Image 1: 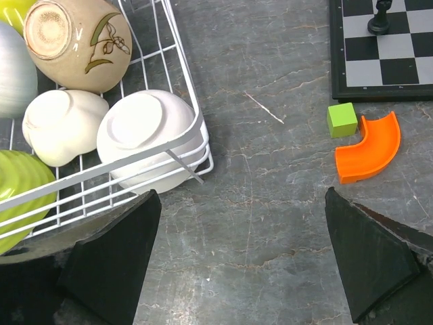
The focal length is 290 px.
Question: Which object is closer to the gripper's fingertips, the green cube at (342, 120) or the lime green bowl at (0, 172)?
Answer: the green cube

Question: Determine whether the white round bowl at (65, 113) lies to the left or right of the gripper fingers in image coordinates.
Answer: left

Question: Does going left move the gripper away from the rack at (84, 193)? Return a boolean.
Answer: false

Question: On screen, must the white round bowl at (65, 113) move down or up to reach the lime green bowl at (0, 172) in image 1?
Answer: down

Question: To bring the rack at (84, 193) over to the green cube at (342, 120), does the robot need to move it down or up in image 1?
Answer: up

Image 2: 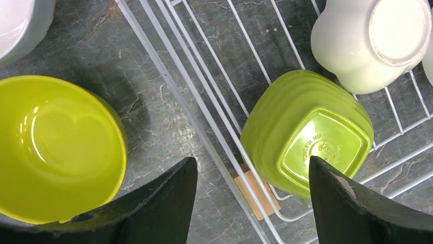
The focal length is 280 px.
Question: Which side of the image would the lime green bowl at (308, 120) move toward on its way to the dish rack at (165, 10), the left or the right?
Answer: left

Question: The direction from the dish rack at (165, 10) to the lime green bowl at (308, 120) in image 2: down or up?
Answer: down

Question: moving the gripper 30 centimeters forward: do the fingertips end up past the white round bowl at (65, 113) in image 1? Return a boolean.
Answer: true

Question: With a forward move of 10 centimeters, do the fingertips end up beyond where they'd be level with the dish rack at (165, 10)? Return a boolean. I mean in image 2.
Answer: false

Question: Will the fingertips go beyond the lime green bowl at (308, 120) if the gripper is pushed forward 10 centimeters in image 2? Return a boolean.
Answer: true

